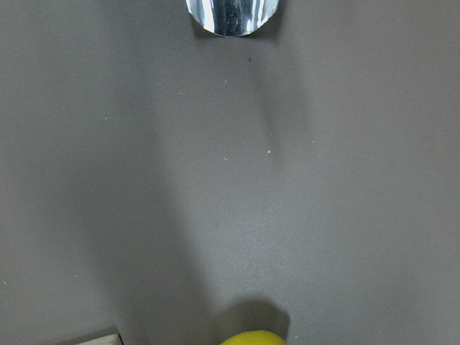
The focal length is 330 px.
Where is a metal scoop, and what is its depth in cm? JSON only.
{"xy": [231, 15], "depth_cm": 26.5}
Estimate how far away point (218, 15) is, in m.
0.264
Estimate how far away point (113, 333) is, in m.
0.317
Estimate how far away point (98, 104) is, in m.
0.287
